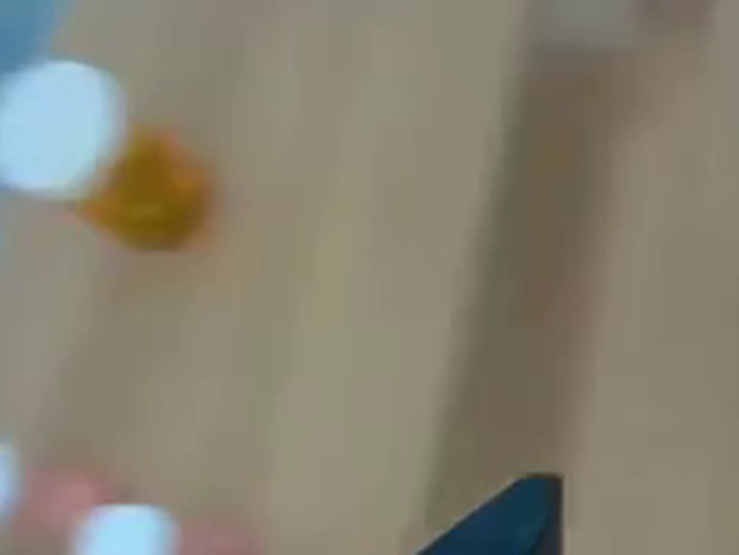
Q1. Between the point at <496, 150> and the point at <569, 71>, which is nearer the lens?
[A] the point at <496, 150> [B] the point at <569, 71>
A1. A

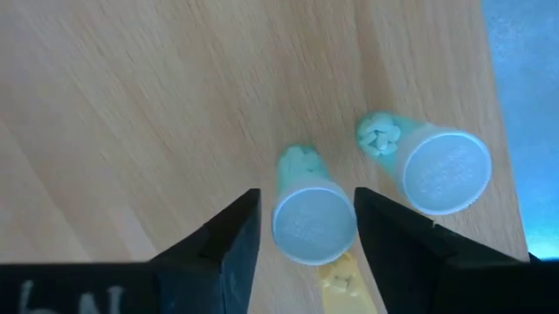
Q2. Between the point at <413, 79> and the point at <112, 231>, which is nearer the lens?
[A] the point at <413, 79> [B] the point at <112, 231>
A2. A

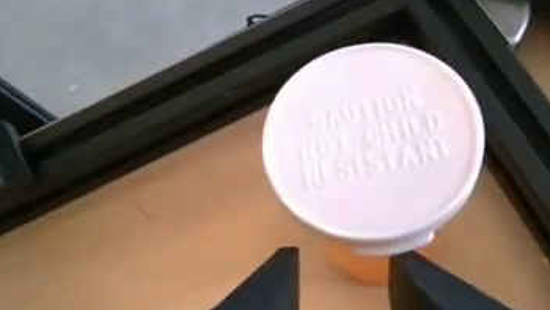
Q3. Between the point at <184, 82> and the point at <505, 274>, which is nearer the lens?
[A] the point at <184, 82> [B] the point at <505, 274>
A3. B

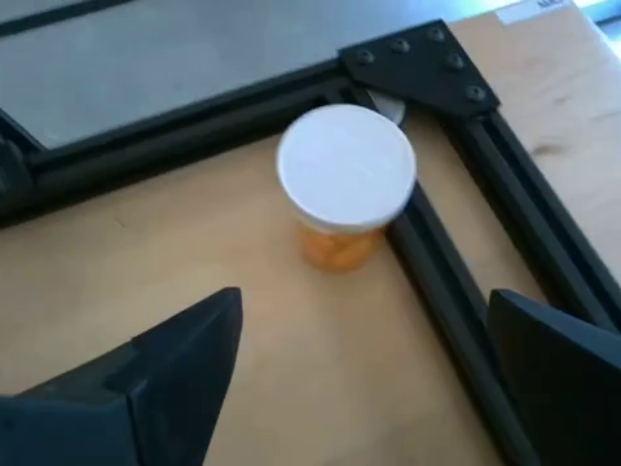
Q4. Between the point at <578, 332> and the point at <401, 113>, which is nearer the lens?
[A] the point at <401, 113> [B] the point at <578, 332>
A4. B

